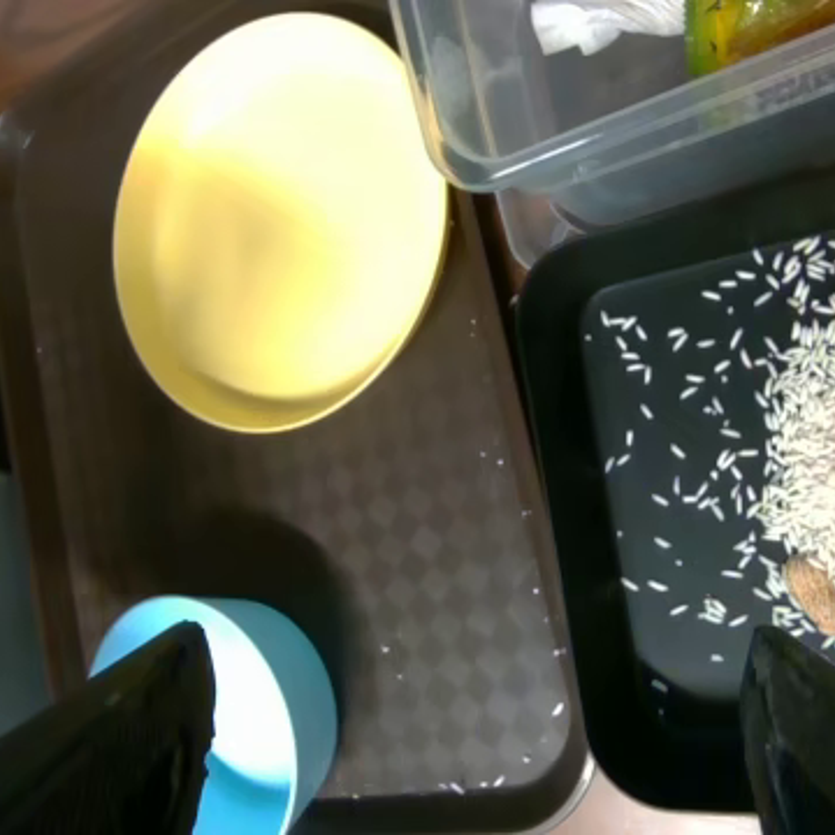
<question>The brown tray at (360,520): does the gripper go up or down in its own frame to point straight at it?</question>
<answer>down</answer>
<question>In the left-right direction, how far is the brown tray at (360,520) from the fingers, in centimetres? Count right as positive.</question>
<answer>-4.9</answer>
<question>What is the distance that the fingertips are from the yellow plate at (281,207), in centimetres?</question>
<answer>30.0</answer>
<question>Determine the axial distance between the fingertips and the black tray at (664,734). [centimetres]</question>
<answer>12.9</answer>
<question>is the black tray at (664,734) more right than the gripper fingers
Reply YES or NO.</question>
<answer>YES</answer>
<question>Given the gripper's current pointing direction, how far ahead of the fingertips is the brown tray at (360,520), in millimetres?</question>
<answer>209</answer>
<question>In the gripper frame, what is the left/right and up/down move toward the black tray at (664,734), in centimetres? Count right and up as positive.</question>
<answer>[7.1, -14.8]</answer>
